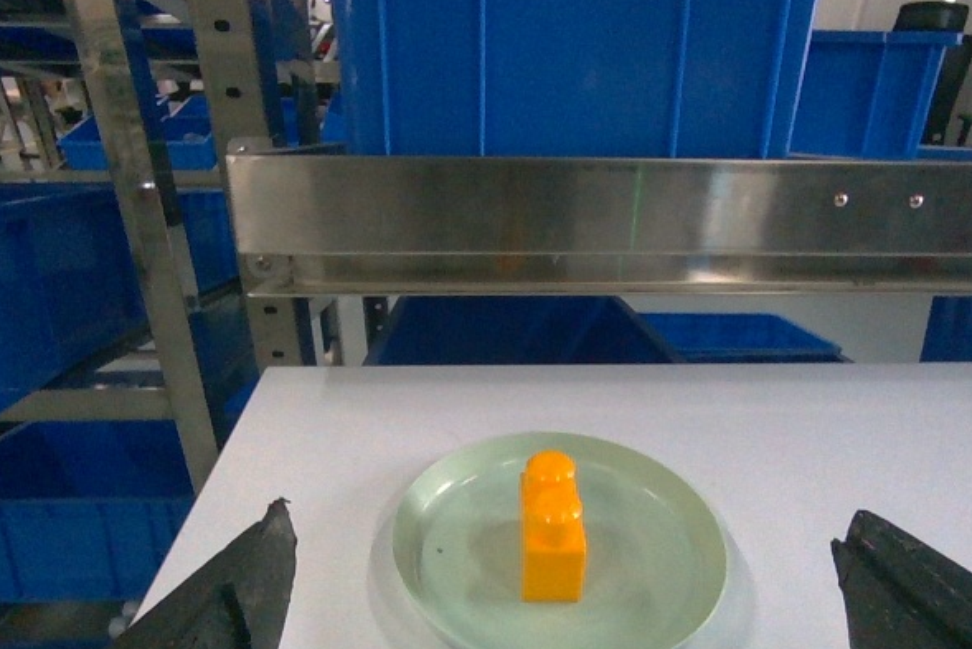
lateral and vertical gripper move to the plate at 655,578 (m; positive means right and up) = [0.076, -0.196]
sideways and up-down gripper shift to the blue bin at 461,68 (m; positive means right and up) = [-0.031, 0.032]
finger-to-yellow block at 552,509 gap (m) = 0.226
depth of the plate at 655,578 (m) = 0.358
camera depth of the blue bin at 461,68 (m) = 0.445
